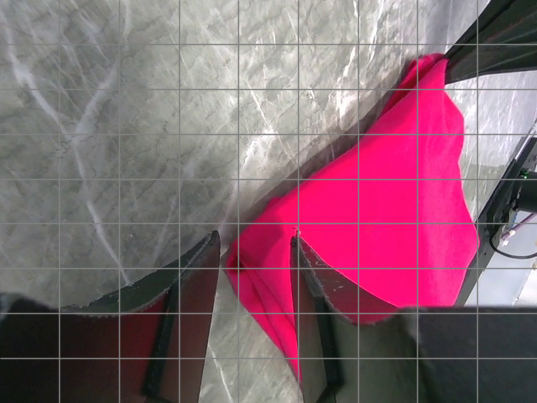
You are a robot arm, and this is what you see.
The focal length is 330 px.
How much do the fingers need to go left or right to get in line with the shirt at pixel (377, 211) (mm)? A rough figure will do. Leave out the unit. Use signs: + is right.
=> 75
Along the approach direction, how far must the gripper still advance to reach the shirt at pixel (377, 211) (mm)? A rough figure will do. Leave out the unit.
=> 48
